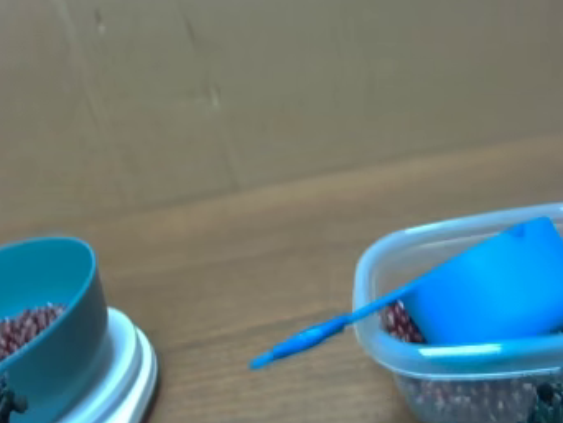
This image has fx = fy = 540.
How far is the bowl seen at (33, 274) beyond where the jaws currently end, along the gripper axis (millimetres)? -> 275
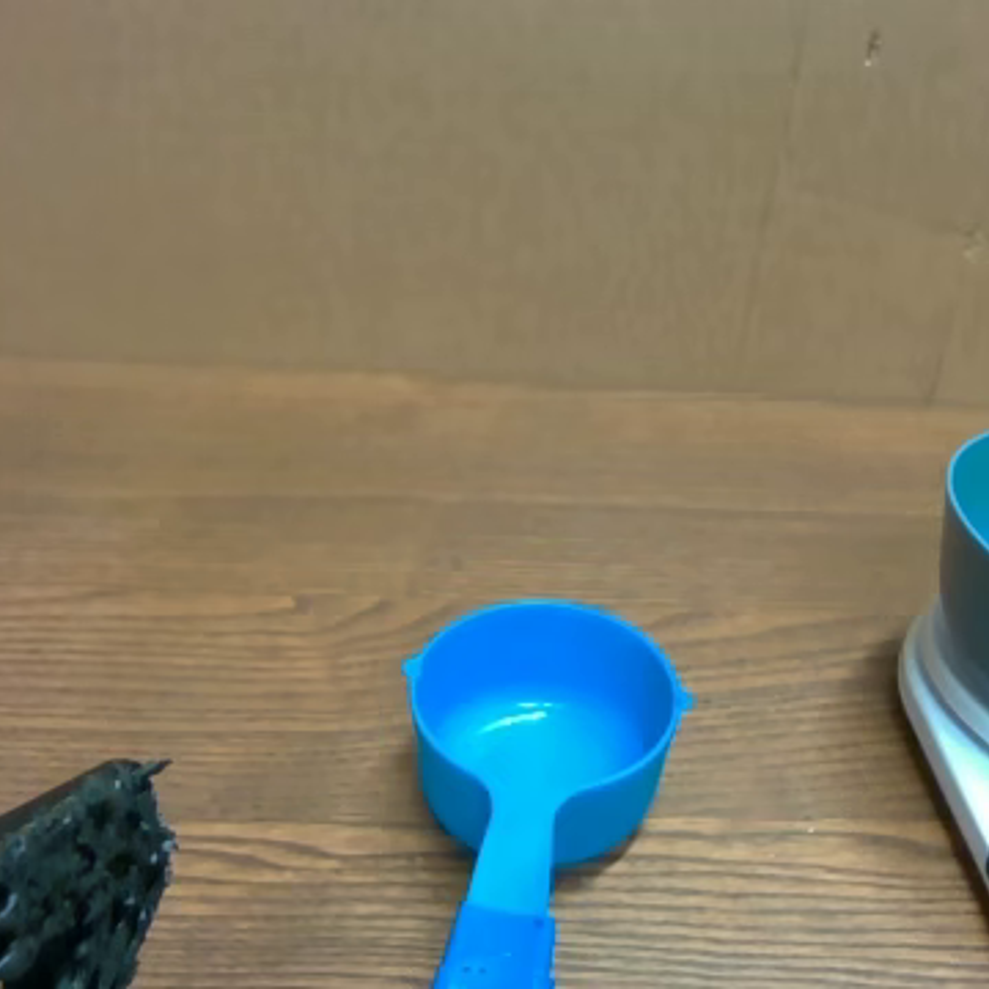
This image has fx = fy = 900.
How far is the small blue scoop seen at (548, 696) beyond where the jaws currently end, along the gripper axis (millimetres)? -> 192
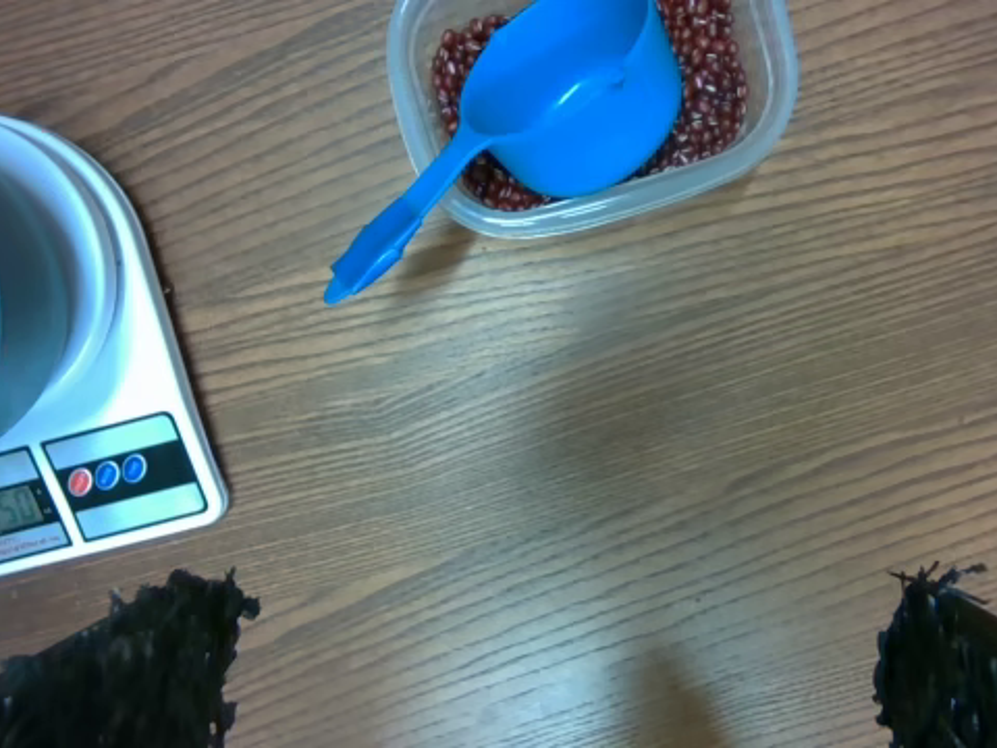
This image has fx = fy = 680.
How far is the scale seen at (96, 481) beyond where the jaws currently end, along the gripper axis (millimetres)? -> 208
